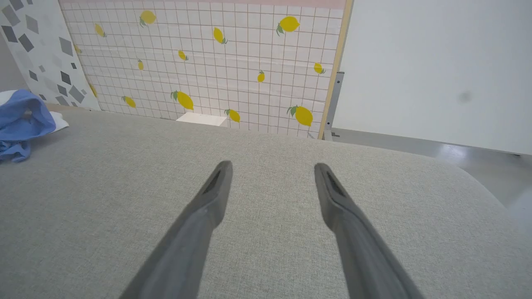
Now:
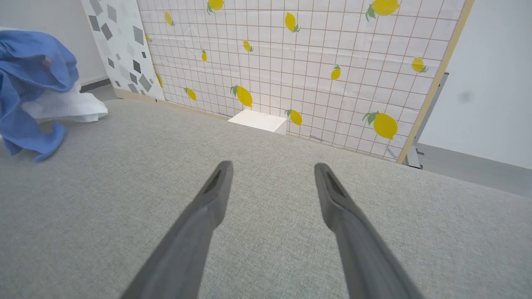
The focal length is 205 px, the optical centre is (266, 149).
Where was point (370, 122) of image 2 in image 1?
[292, 114]
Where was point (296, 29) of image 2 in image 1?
[224, 41]
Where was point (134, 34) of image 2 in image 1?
[61, 45]
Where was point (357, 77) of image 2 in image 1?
[277, 79]
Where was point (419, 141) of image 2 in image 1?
[333, 126]
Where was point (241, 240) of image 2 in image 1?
[190, 186]
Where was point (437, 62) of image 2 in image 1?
[330, 66]
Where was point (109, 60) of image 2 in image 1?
[30, 72]
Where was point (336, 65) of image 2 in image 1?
[260, 71]
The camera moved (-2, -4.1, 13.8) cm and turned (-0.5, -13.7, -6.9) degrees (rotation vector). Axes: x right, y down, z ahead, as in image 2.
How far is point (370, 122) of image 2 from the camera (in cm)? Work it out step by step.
In image 1: (292, 114)
Lens distortion: small
Without the rotation = (292, 114) rotated by (0.5, 13.7, 6.9) degrees = (349, 117)
Parallax in x = 349 - 370 = -21 px
Pixels from centre = 349 - 266 = 83 px
Depth = (focal length * move right - pixels from centre * move ahead) / parallax = (205 * (-2) - 83 * 13.8) / (-21) = (-410 - 1145.4) / (-21) = -1555.4 / (-21) = 74.1 cm
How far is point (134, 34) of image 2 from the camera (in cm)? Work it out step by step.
In image 1: (61, 45)
Lens distortion: too large to triangulate
Depth ~ 104.2 cm
